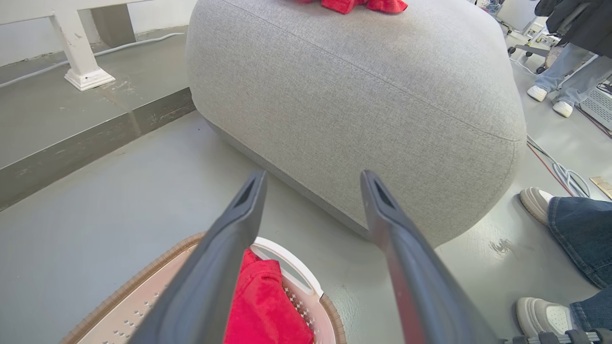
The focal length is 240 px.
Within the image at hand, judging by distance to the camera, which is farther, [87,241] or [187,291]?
[87,241]

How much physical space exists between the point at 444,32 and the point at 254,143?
0.350m

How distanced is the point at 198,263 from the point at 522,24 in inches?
181.11

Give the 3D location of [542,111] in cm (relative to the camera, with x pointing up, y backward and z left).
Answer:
(30.7, -129.9, -139.7)

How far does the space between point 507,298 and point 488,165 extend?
0.425 m

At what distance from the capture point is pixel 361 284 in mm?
425

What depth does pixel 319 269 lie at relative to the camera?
0.422 meters

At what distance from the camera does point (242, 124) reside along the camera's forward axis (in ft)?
1.301

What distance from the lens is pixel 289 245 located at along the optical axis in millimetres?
438

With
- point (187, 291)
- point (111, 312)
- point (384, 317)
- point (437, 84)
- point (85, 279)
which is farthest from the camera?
point (384, 317)

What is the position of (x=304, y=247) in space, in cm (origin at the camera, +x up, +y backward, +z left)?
(-16.0, -44.3, 0.0)

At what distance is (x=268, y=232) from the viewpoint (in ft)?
1.461

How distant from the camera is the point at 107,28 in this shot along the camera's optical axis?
1.994 feet

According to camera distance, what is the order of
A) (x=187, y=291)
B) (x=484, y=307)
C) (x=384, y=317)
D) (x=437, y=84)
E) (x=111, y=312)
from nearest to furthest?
(x=187, y=291), (x=111, y=312), (x=437, y=84), (x=384, y=317), (x=484, y=307)

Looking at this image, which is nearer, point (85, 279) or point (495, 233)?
point (85, 279)

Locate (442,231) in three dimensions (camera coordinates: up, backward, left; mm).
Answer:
(-94, -315, -189)

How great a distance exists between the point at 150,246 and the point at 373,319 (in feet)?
1.298

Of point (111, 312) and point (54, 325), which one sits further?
point (54, 325)

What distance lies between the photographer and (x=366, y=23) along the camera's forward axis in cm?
31.4

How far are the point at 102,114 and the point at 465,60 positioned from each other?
24.78 inches

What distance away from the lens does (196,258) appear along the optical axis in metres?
0.066

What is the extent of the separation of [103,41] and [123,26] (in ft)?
0.232

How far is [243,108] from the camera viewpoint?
0.370 m
